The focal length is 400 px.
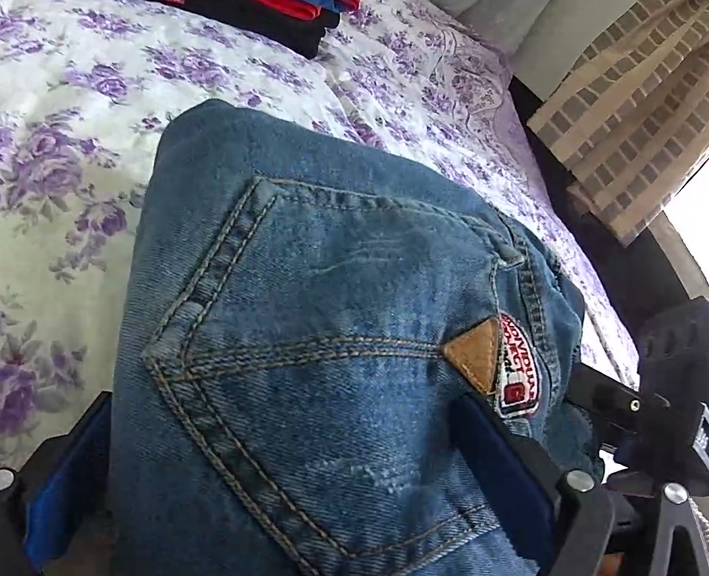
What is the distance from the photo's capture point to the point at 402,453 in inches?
3.56

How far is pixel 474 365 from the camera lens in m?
0.11

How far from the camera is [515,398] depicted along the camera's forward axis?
0.383 ft

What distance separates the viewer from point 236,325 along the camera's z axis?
3.38 inches

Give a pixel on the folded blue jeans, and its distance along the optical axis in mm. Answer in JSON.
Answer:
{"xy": [325, 378], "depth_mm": 87}

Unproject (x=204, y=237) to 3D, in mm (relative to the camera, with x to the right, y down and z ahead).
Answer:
(-37, -13, 93)

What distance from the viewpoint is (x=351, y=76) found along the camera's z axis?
439 mm

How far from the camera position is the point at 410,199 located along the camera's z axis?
0.441 feet

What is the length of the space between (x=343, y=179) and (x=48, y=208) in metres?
0.11

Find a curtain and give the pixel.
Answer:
(667, 74)

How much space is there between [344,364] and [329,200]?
0.163 ft

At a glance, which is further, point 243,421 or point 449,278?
point 449,278

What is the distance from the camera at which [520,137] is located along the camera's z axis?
76.5 centimetres

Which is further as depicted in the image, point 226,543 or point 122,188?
point 122,188

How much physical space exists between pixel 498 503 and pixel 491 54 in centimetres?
100.3

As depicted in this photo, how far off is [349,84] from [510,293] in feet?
1.21

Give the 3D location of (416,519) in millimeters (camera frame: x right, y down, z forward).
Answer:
(17, 54, 82)

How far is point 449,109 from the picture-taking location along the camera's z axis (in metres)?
0.69

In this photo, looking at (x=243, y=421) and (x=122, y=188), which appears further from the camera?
(x=122, y=188)
